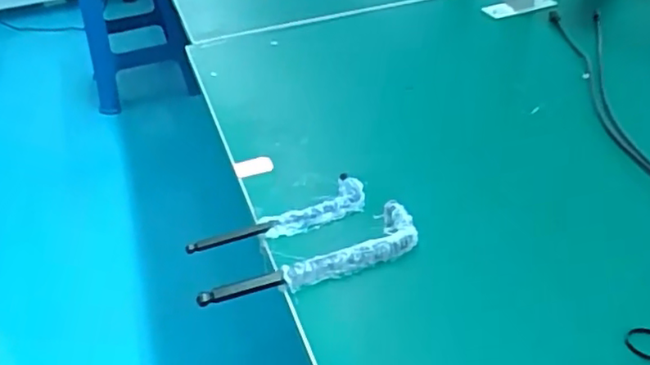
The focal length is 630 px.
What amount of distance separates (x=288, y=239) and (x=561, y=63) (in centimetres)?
40.3

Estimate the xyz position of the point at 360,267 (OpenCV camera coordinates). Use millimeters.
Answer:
(27, 64, 473)

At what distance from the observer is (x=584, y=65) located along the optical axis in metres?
0.702

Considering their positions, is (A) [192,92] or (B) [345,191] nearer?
(B) [345,191]

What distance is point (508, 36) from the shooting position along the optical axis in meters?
0.785

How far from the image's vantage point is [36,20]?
258.8 cm

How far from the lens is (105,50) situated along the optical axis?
211.9 centimetres

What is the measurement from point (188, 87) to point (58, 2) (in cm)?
88.9

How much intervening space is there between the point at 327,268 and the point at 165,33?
1.745 m

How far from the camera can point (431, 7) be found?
0.875 m

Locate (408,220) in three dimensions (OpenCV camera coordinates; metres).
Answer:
(0.066, 0.030, 0.501)

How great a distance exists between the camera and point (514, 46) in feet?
2.505

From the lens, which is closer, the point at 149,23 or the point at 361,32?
the point at 361,32

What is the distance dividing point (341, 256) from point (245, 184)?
0.155 metres

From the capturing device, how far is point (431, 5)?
0.877 metres

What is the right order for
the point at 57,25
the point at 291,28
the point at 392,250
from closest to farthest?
the point at 392,250 → the point at 291,28 → the point at 57,25

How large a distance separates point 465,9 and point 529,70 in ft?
0.677

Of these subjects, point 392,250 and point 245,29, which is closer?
point 392,250

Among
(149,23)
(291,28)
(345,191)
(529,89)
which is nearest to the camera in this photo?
(345,191)

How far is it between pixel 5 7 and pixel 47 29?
176mm

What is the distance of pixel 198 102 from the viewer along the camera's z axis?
88.37 inches

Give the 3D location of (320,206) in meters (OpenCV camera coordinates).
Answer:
(-0.004, 0.020, 0.522)

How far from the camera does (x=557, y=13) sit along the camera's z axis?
31.91 inches
